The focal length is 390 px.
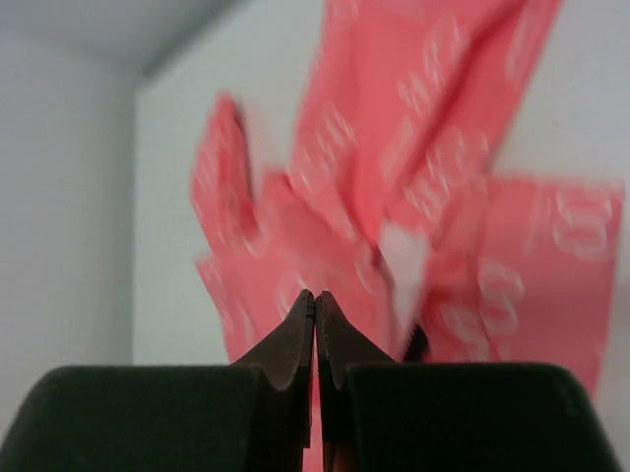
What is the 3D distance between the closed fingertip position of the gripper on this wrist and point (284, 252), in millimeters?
108

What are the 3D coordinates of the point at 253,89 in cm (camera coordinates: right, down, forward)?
(-8.5, -19.2, 49.7)

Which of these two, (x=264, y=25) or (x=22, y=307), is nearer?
(x=264, y=25)

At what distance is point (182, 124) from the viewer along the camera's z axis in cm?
64.4

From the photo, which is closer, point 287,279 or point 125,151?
point 287,279

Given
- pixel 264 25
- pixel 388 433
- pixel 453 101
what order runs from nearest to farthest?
pixel 388 433 → pixel 453 101 → pixel 264 25

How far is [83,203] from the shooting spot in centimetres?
75.6

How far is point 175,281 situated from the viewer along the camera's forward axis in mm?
632

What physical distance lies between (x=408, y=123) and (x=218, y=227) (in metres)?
0.254

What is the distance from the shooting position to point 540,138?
0.257m

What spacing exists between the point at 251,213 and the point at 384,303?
0.822ft

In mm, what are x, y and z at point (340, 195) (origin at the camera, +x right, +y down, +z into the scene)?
(15, -33, 294)

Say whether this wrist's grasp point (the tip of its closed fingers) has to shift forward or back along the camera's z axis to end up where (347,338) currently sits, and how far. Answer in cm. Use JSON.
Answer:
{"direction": "back", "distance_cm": 5.4}

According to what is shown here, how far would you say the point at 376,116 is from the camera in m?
0.304

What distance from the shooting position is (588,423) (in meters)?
0.031

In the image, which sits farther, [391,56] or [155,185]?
[155,185]

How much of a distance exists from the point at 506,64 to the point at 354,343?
26.4 centimetres

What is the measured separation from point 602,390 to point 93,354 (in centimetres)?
82.4

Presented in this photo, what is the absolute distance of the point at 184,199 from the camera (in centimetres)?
62.3

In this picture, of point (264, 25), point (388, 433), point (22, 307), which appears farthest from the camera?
point (22, 307)

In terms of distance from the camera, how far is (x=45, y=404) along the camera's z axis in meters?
0.032

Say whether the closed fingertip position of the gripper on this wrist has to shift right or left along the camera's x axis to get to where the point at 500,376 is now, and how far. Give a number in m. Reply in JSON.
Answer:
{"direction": "right", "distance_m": 0.018}

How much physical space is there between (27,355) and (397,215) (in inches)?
29.35

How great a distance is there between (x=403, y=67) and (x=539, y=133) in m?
0.112

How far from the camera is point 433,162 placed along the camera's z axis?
28.4 centimetres

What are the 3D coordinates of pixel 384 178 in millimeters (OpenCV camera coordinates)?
(49, -46, 294)

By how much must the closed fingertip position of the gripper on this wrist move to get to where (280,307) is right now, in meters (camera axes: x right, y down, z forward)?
(-0.025, 0.023, 0.112)
